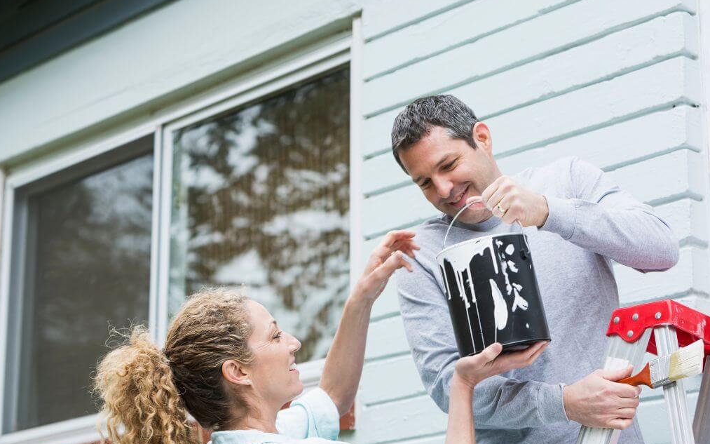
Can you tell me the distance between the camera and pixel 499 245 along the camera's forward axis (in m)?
2.15

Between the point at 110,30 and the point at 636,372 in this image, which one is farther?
the point at 110,30

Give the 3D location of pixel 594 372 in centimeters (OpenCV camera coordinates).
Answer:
(47, 29, 215)

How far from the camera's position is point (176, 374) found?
2.41m

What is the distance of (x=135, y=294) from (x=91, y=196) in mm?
581

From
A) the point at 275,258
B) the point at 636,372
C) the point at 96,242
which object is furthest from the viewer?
the point at 96,242

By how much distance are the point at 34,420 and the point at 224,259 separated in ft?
4.25

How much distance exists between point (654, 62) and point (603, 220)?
1.00 metres

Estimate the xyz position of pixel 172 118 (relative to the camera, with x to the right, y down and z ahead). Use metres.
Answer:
(-0.77, -0.44, 4.68)

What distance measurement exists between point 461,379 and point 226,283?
96.1 inches

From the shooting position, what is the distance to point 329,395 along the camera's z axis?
9.00ft

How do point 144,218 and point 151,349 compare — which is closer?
point 151,349

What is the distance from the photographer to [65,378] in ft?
16.7

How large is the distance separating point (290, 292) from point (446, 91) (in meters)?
1.10

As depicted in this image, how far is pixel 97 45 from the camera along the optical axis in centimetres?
499

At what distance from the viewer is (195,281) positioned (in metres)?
4.58

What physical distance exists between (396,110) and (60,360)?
228 centimetres

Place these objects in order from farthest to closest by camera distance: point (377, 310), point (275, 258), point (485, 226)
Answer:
point (275, 258), point (377, 310), point (485, 226)

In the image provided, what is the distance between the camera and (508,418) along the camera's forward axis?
7.53ft

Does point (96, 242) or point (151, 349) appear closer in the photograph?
point (151, 349)

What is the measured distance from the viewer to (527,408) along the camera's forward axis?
2241 millimetres

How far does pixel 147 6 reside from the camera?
4.76 m

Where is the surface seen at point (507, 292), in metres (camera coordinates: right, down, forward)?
(0.30, 0.14, 2.13)
